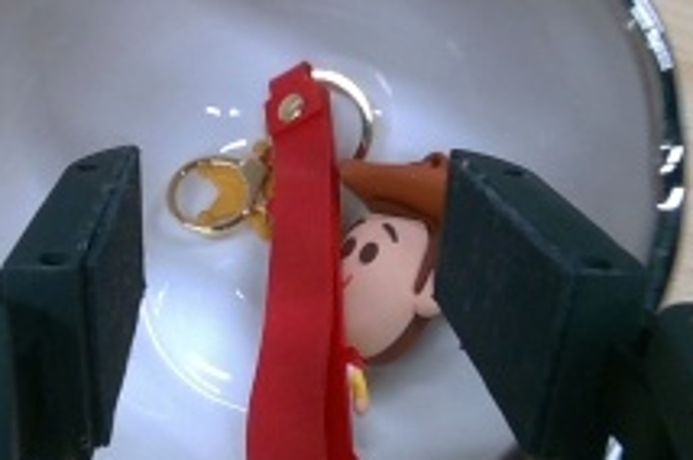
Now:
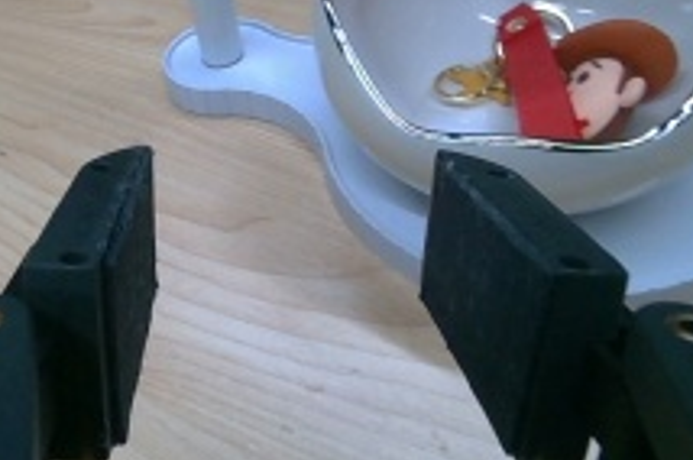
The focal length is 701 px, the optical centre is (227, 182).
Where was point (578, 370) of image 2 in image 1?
on the gripper
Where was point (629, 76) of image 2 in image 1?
[437, 250]
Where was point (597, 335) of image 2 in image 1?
on the gripper
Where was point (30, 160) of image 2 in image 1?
out of view
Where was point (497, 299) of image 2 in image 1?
on the gripper
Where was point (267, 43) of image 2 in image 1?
out of view
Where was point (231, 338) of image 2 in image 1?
out of view
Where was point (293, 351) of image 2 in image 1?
out of view
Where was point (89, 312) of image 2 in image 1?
on the gripper
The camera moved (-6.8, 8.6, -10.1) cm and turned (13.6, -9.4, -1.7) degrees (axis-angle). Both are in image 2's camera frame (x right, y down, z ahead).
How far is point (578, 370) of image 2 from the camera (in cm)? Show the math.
In image 1: it moves with the camera, so can't triangulate
Depth by eye ≈ 7.5 cm
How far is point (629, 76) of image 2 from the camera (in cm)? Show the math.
In image 1: (437, 250)
Lens distortion: small
With the camera's turn undone = (437, 250) rotated by (-13.6, 9.4, 1.7) degrees = (582, 446)
Parallax in y = 446 - 76 = 370 px
Pixels from centre = 446 - 182 = 264 px
Depth = (focal length · move down - pixels from centre · move ahead) / parallax = (701 · 8.6 - 264 · (-10.1)) / 370 = (6028.6 - (-2666.4)) / 370 = 8695 / 370 = 23.5 cm
